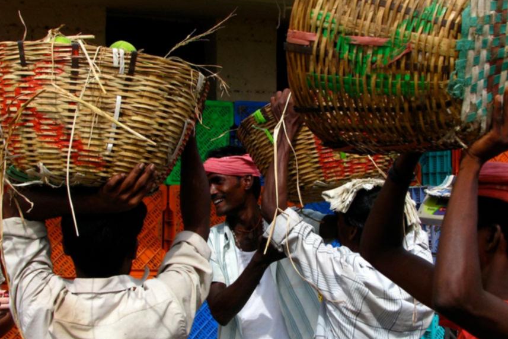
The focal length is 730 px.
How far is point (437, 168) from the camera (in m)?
5.36
